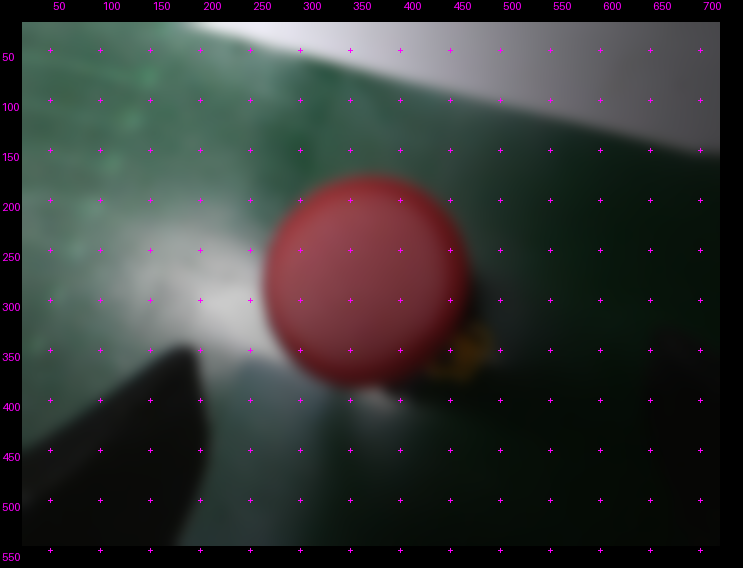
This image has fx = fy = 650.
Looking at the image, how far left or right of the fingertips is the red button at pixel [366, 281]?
Left by 1.2 cm.
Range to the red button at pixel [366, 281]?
Approximately 11.0 cm.
